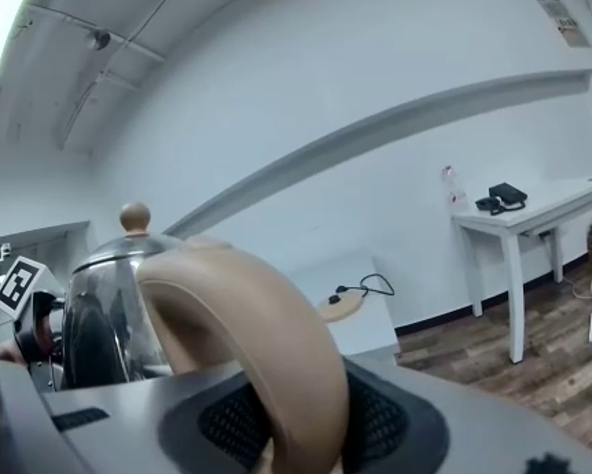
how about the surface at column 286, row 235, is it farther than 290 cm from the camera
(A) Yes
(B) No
B
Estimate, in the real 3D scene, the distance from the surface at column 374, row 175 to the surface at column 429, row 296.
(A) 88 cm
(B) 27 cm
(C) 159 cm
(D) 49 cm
A
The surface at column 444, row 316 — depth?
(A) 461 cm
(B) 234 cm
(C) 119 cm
C
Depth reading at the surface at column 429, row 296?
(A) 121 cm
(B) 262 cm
A
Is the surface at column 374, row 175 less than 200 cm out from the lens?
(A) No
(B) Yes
B
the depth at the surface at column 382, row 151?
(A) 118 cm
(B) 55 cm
A
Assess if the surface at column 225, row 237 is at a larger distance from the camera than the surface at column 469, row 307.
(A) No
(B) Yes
B
